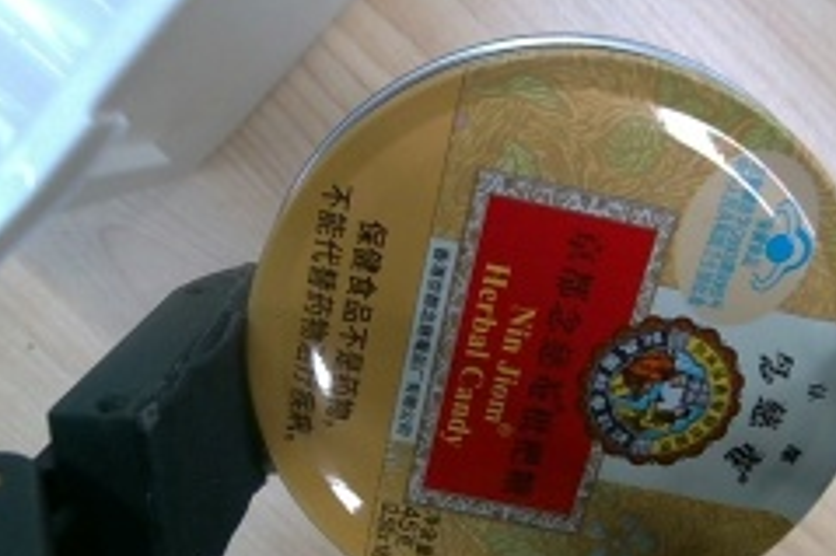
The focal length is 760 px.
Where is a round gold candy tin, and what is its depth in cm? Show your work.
Pixel: (564, 302)
Opposite edges: (343, 549), (771, 122)
Apparent span = sqrt((771 - 343)**2 + (549 - 122)**2) = 605 px
Physical span ~ 6.5 cm
Depth = focal length * physical span / apparent span = 760 * 6.5 / 605 = 8.2 cm
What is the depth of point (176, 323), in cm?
8.0
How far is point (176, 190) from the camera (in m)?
0.239
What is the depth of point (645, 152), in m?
0.075
